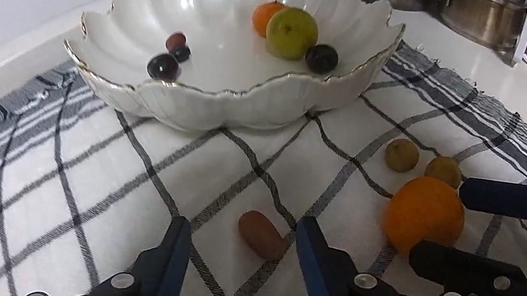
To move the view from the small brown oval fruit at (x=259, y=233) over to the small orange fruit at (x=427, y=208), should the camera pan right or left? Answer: right
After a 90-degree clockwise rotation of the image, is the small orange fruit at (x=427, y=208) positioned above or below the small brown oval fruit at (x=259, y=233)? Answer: below
